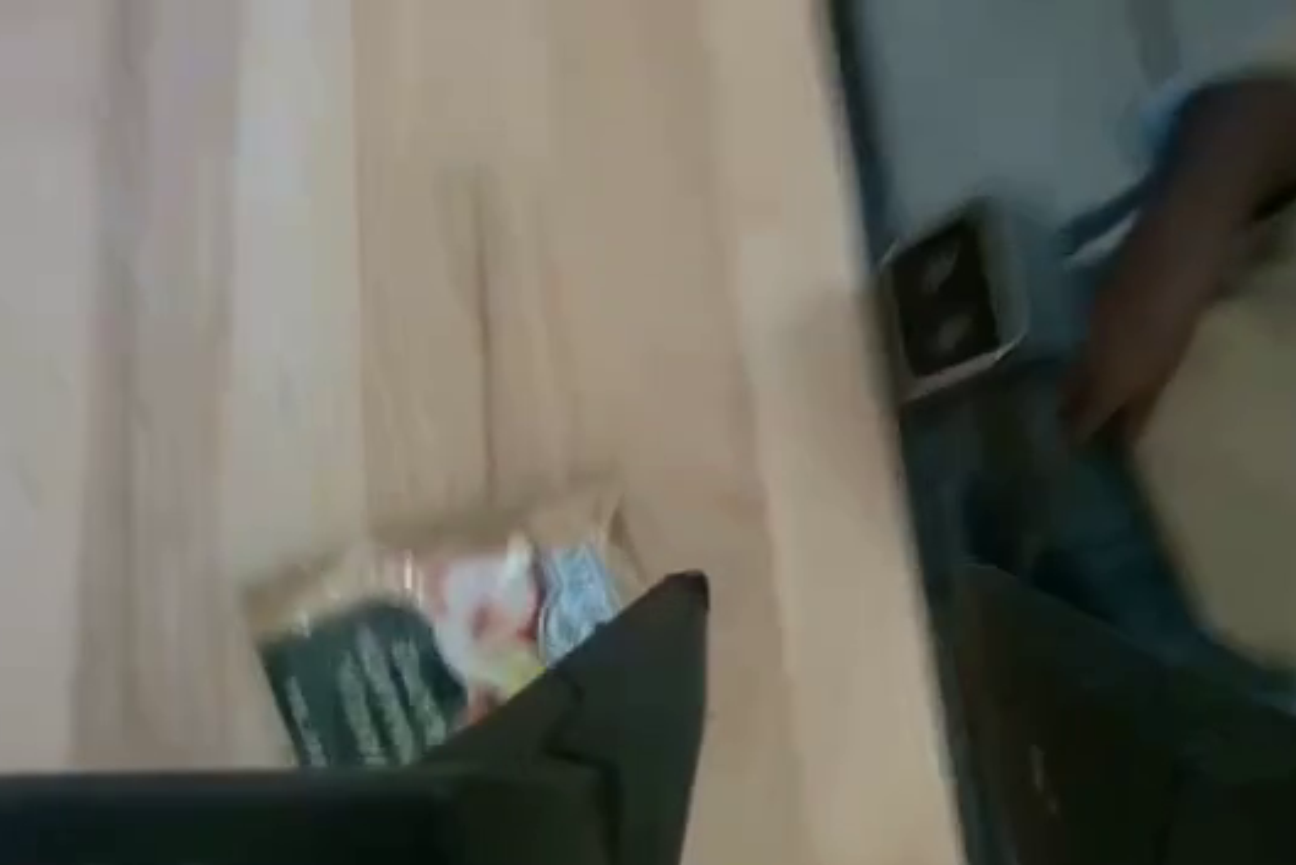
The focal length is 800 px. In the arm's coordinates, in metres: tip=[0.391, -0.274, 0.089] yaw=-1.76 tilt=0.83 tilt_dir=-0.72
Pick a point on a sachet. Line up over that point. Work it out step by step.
Sachet: at (425, 650)
Going straight down, the gripper lands at: (595, 649)
Offset right in the picture ≈ -0.037 m
Offset up in the picture ≈ -0.002 m
Picture right, in the arm's axes = (cos(yaw), sin(yaw)) = (cos(-1.76), sin(-1.76)) = (-0.188, -0.982)
Picture up, in the arm's axes = (-sin(yaw), cos(yaw)) = (0.982, -0.188)
Move = offset right × picture right + offset up × picture up = -0.037 × (-0.188, -0.982) + (-0.002) × (0.982, -0.188) = (0.005, 0.037) m
New position = tip + move = (0.391, -0.274) + (0.005, 0.037) = (0.396, -0.237) m
Distance to move = √(0.005² + 0.037²) = 0.037 m
Lined up already (within 0.02 m)? 0.037 ≥ 0.02, so no
